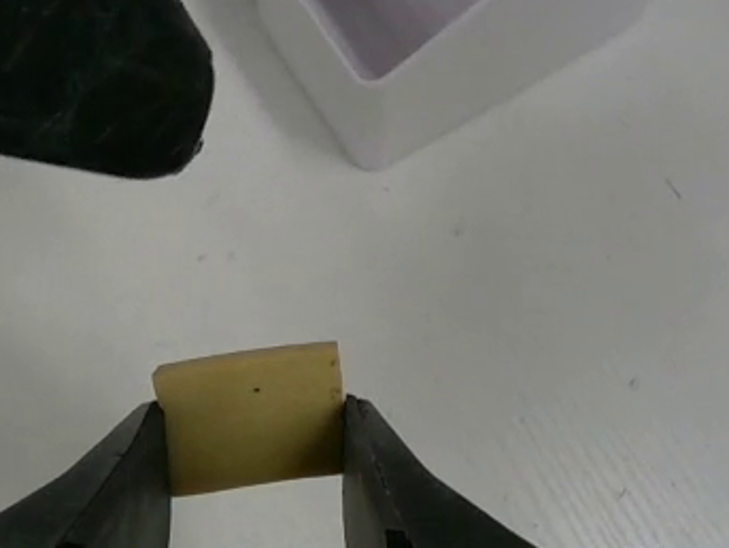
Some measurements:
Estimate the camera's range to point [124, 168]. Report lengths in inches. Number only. 3.0
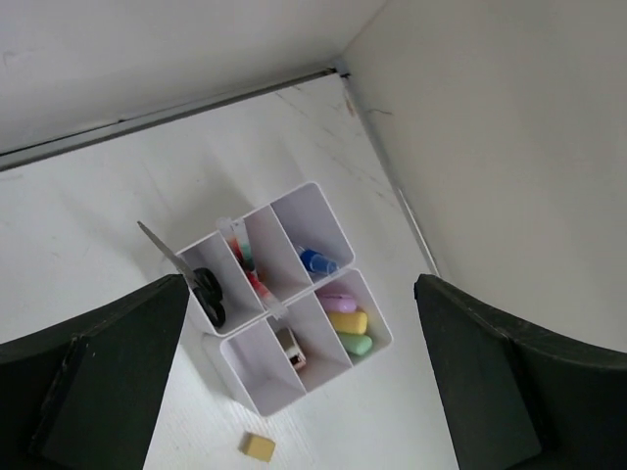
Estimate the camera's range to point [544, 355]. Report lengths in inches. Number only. 2.7
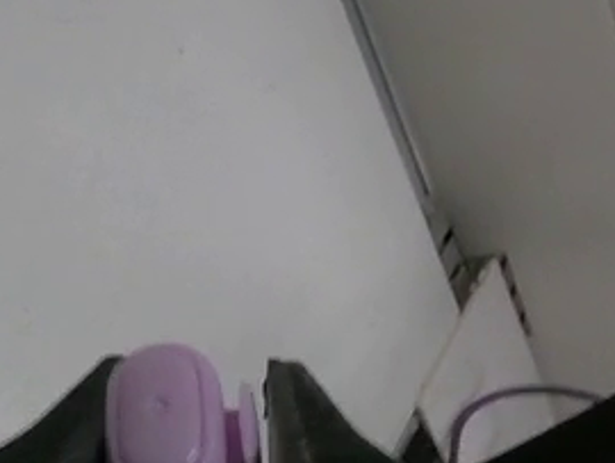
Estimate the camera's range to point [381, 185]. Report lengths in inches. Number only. 25.6
